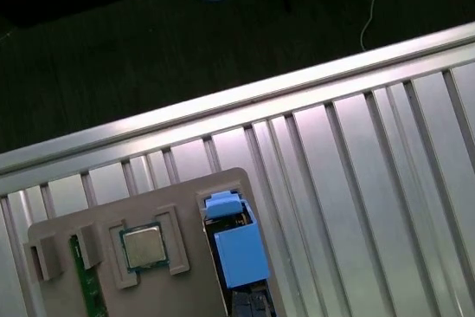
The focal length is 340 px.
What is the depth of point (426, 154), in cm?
32.0
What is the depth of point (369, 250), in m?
0.315
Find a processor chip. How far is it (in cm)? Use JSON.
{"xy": [143, 242], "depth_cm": 29.3}
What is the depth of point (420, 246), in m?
0.315
